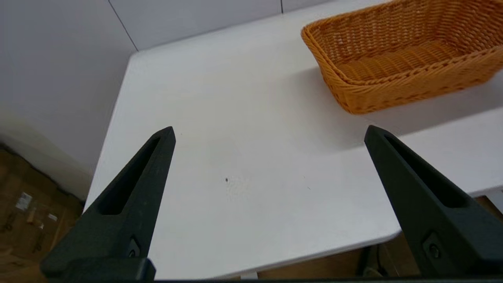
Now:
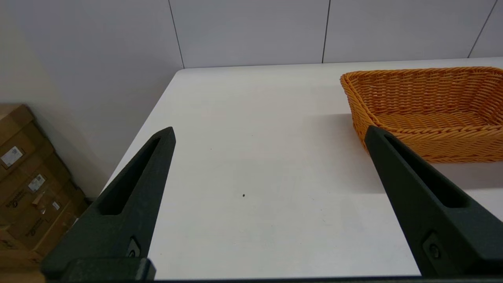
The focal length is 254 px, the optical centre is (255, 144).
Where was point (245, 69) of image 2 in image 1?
[203, 38]
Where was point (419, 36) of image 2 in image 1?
out of view
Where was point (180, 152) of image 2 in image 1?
hidden
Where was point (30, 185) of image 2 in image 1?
[17, 206]
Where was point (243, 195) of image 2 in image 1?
[226, 178]
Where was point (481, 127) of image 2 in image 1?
[447, 61]
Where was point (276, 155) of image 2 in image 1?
[251, 129]
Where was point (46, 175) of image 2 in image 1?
[31, 192]
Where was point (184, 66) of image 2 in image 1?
[136, 48]
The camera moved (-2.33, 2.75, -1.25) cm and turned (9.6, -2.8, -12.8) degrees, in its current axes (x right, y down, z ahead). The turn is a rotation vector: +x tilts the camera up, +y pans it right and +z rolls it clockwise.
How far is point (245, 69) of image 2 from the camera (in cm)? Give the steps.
In image 1: (203, 38)
Lens distortion: small
Corrected for the turn = (203, 38) rotated by (-9.6, 2.8, 12.8) degrees = (237, 78)
Parallax in y = 78 − 69 = 9 px, too small to triangulate
Depth by eye ≈ 70.4 cm
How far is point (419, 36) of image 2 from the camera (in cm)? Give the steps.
In image 1: out of view, so can't triangulate
Depth by eye ≈ 66.8 cm
